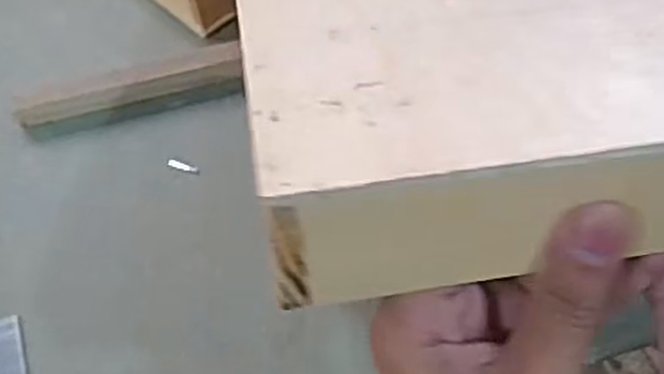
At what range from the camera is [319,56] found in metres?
0.262

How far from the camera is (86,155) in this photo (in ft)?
1.649

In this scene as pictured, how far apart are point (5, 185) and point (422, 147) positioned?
0.358 m

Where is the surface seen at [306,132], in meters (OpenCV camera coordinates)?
(-0.006, -0.014, 0.215)

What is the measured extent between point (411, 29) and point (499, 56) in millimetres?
38

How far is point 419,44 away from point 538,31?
0.137 ft

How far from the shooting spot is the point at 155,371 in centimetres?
41.4

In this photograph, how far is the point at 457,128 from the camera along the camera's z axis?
8.33 inches

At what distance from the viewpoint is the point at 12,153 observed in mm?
503

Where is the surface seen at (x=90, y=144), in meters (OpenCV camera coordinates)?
(-0.148, -0.026, 0.509)

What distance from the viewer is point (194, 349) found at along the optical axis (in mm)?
418

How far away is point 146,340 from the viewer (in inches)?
16.75

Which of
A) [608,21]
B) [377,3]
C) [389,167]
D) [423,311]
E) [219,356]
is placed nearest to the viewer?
[389,167]

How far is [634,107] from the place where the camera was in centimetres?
21.5

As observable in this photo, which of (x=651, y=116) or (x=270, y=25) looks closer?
(x=651, y=116)

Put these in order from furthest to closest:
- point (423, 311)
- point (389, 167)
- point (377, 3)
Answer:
point (377, 3), point (423, 311), point (389, 167)

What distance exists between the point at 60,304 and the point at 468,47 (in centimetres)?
28.1

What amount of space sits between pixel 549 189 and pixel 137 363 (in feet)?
0.922

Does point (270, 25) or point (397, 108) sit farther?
point (270, 25)

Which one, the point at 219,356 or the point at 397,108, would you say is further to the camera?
the point at 219,356

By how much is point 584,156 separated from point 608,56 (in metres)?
0.064

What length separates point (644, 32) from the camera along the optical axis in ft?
0.853

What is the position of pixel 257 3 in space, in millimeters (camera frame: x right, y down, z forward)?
(-28, -70, 313)
